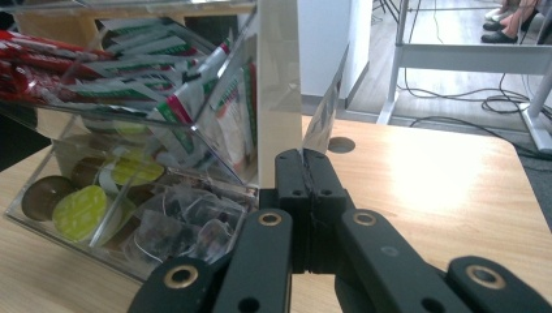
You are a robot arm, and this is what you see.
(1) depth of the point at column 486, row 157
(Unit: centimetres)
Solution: Its depth is about 41.2 centimetres.
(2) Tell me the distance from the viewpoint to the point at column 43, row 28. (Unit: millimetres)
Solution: I'd estimate 290 millimetres.
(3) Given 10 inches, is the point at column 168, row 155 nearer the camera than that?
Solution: Yes.
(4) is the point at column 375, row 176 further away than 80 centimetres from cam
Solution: No.
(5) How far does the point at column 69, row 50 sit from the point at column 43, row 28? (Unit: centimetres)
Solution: Roughly 14.1 centimetres.
